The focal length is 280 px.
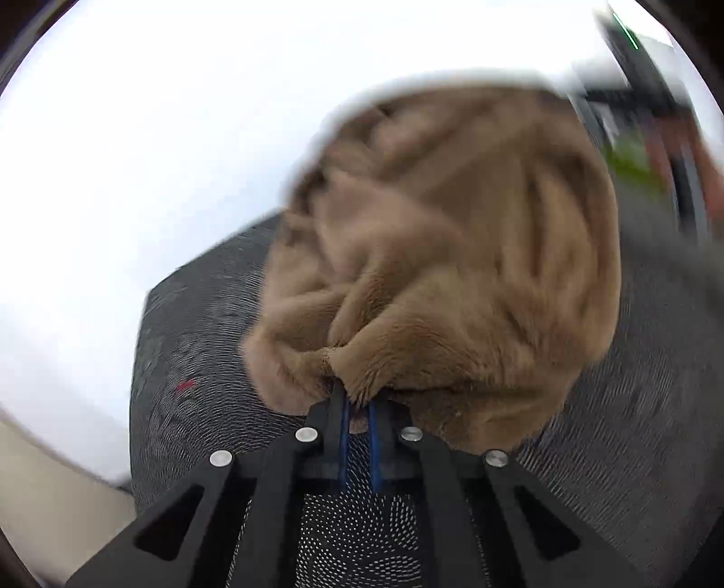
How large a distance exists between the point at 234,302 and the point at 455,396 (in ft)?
0.80

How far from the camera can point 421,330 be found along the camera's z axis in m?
0.10

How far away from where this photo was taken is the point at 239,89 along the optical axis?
312 millimetres

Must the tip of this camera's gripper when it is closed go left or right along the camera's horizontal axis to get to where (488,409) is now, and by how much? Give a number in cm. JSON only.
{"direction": "right", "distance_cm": 5.4}

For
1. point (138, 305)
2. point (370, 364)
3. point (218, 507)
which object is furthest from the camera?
point (138, 305)

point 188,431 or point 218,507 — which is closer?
point 218,507

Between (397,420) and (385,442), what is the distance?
0.037ft

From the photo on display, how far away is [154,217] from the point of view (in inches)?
13.61

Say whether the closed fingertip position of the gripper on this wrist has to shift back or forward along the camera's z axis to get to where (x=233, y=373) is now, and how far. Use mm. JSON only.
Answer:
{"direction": "forward", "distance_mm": 72}

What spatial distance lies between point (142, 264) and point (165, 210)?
102mm

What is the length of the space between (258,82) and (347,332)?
454 millimetres

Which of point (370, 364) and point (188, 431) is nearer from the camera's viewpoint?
point (370, 364)

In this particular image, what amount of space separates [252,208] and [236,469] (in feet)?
1.51

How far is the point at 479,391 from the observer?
0.332ft

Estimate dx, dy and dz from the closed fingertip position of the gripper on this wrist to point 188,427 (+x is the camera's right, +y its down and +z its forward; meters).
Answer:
(-0.133, 0.059, 0.040)

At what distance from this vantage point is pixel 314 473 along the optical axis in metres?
0.06

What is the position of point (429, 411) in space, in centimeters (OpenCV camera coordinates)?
(2.7, 4.1, 10.1)

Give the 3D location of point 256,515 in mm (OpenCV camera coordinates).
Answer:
(-22, 45, 44)

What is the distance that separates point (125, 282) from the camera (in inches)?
14.05

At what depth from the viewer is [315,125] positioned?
41.4cm

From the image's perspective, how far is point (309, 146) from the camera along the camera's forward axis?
0.43 meters

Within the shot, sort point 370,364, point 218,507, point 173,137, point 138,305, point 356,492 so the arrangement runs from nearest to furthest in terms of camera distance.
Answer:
point 218,507 < point 370,364 < point 356,492 < point 173,137 < point 138,305

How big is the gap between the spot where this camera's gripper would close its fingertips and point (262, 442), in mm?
86

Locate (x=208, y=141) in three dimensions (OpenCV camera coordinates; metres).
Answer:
(-0.240, -0.260, 0.336)

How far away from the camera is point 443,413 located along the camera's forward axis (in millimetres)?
101

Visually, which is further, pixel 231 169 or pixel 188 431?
pixel 231 169

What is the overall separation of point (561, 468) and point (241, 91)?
0.57m
